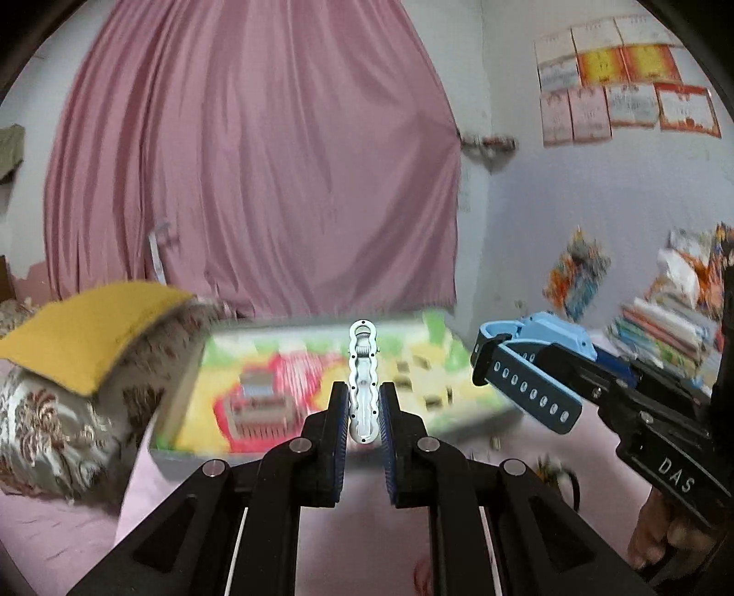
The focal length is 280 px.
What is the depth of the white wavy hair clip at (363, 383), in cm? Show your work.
Real span ~ 5.7 cm
Edge pixels: (363, 320), (364, 443)
Span in the image = sqrt((364 - 363)**2 + (443 - 320)**2) = 123 px
Depth = focal length * real span / span in the image = 280 * 5.7 / 123 = 13.0 cm
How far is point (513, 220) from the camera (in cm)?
126.6
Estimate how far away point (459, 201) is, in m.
1.41
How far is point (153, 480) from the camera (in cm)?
15.5
